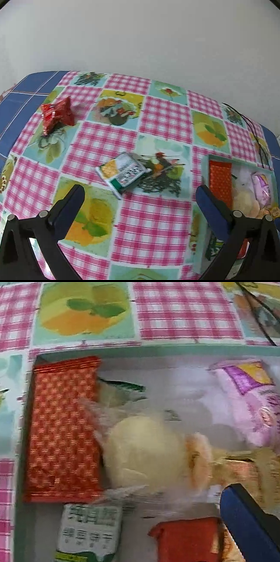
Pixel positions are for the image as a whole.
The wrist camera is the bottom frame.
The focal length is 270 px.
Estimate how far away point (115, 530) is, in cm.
16.8
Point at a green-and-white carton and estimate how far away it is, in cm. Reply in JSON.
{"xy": [86, 547], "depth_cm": 16.3}
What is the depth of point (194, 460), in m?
0.18
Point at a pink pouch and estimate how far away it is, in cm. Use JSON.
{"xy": [264, 403], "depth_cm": 19.2}
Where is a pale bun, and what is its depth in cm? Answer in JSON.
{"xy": [141, 452], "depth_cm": 17.6}
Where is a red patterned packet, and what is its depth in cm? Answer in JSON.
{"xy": [62, 429], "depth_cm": 20.1}
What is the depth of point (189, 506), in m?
0.19
